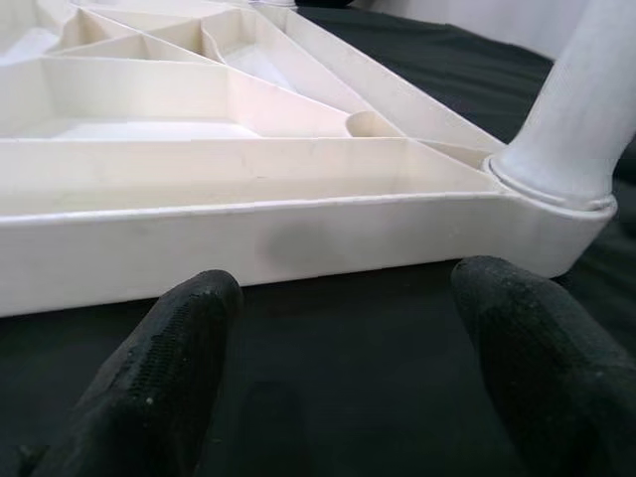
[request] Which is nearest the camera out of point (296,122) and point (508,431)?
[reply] point (508,431)
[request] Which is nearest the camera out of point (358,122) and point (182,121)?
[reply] point (358,122)
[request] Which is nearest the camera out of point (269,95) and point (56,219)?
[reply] point (56,219)
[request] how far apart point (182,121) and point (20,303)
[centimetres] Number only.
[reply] 15.3
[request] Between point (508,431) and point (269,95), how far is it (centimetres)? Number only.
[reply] 20.4
